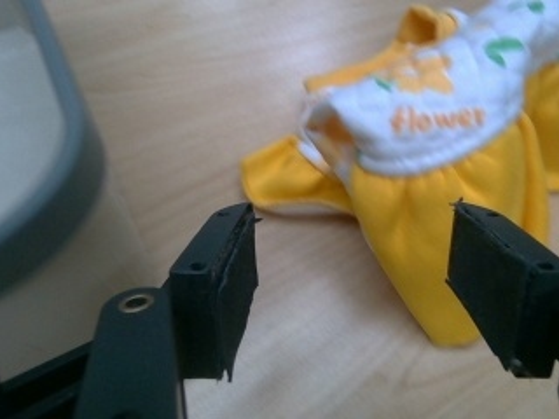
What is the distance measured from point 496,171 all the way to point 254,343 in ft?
0.369

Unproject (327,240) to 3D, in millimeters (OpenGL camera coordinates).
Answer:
(23, -14, -178)

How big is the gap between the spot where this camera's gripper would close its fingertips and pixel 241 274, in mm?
37

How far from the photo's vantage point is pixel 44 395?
0.215 feet

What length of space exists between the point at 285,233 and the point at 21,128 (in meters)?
0.161

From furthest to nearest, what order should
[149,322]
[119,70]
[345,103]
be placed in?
[119,70] > [345,103] > [149,322]

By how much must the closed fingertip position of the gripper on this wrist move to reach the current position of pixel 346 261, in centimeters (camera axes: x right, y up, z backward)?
(1.0, -1.7, -6.0)

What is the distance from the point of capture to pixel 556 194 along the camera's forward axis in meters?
0.188

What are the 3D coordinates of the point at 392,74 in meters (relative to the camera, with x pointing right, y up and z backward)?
(0.041, 0.049, -0.135)

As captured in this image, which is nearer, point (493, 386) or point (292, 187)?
point (493, 386)

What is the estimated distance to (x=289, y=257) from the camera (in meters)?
0.174

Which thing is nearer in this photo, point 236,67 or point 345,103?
point 345,103

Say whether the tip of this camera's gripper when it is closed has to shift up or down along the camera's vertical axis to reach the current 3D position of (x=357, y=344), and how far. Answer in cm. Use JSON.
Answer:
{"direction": "down", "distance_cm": 4.8}

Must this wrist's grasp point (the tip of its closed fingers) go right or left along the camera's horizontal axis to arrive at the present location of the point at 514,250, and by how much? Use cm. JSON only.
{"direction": "right", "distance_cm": 2.6}

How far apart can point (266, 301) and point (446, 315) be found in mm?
73

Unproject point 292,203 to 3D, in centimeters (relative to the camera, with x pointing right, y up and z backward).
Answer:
(0.7, 0.3, -18.2)

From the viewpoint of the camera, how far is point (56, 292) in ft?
0.340

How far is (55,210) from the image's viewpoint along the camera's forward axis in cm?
8.6

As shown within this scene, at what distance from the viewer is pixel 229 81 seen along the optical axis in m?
0.244

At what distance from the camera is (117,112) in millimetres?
230

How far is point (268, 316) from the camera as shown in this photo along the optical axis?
0.159 metres

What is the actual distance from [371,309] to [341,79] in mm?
128

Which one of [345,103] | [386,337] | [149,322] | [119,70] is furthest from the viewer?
[119,70]

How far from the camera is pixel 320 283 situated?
0.166 metres

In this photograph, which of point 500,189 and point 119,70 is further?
point 119,70

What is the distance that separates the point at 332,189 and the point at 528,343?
115 mm

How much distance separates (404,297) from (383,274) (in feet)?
0.077
